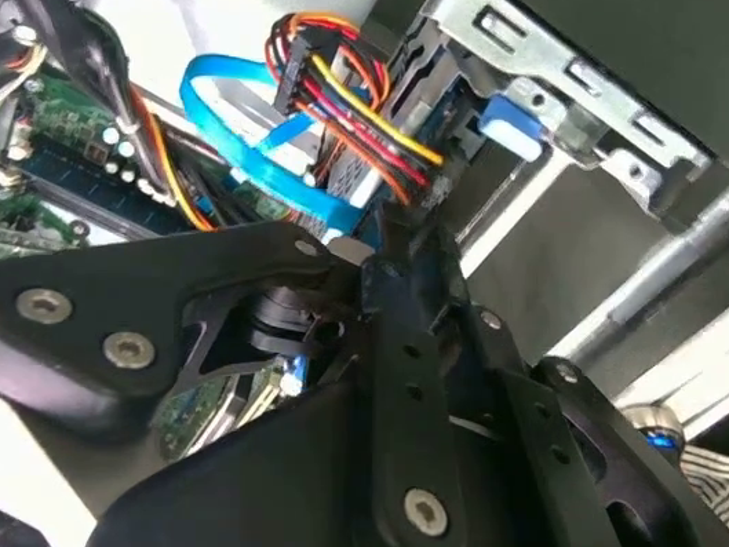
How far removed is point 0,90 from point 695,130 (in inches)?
11.95

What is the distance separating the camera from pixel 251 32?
278 mm

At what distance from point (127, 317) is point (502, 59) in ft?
0.32

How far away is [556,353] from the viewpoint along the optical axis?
17.4 cm

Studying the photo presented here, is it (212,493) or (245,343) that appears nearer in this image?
(212,493)

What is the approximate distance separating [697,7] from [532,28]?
0.03 meters

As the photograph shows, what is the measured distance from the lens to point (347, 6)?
0.889ft

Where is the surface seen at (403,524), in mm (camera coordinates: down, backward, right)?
(28, -60, 4)

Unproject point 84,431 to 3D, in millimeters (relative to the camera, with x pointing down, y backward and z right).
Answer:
(19, -66, -34)

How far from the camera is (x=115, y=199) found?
0.29 meters

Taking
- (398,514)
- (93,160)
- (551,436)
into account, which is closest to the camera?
(398,514)

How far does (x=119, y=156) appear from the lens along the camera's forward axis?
29.4cm

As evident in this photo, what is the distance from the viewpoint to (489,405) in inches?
3.88

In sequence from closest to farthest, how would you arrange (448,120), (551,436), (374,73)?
(551,436) < (448,120) < (374,73)

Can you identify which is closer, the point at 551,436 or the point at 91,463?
the point at 91,463

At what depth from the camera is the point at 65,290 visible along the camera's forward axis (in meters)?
0.07

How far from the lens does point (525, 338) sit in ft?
0.73

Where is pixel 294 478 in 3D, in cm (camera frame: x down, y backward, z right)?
(2.6, -6.8, -0.9)

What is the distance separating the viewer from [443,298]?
12.9 cm

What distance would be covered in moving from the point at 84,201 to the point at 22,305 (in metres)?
0.24

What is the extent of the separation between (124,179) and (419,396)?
0.26 m

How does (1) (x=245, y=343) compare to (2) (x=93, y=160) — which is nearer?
(1) (x=245, y=343)

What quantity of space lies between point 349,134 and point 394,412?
0.09m
